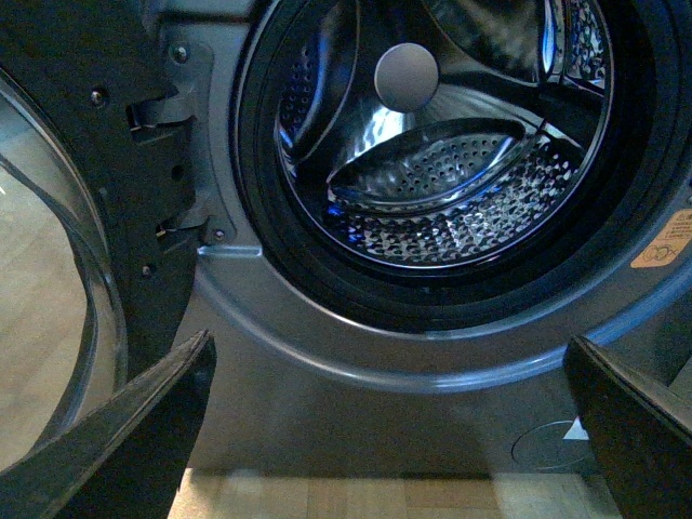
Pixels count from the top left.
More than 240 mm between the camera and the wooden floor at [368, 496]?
Yes

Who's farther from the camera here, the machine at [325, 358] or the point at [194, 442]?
machine at [325, 358]

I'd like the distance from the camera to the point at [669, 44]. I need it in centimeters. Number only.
30.9

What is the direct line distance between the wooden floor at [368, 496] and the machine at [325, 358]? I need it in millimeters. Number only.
254

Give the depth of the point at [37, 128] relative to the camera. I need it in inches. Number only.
8.1

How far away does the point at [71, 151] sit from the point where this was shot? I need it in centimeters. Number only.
23.0

